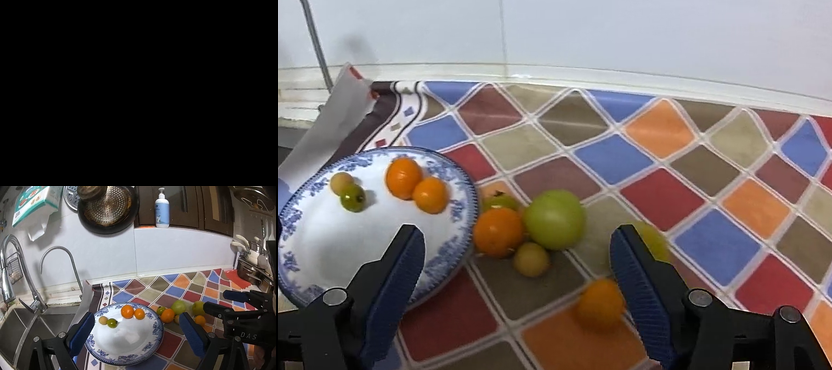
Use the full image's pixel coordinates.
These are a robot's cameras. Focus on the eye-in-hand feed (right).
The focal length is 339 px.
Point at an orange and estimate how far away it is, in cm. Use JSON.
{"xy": [497, 233], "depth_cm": 25.5}
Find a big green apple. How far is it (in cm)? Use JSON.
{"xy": [555, 219], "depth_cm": 25.4}
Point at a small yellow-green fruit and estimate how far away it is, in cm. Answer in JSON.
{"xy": [530, 258], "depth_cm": 24.8}
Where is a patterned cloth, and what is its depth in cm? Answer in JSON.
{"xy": [704, 178], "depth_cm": 33.1}
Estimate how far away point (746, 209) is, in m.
0.287
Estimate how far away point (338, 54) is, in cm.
48.9
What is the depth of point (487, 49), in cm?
43.4
